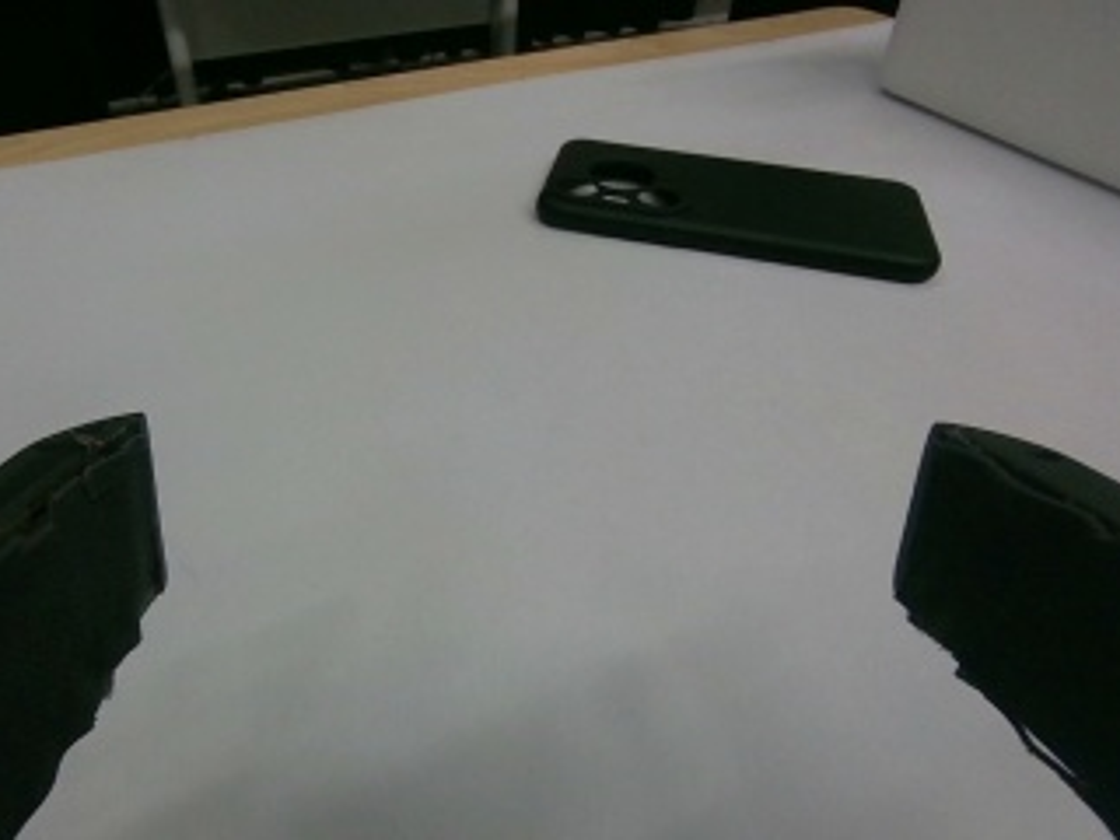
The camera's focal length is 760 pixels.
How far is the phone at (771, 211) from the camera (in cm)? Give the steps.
True span: about 16.0 cm
Edge pixels: (552, 177), (932, 237)
Span in the image = sqrt((932 - 552)^2 + (237 - 177)^2) = 385 px
Distance from the camera = focal length * true span / span in the image = 760 * 16.0 / 385 = 31.6 cm
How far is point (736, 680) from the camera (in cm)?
17.6
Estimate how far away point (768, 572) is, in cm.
19.9
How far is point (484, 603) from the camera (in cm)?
19.0
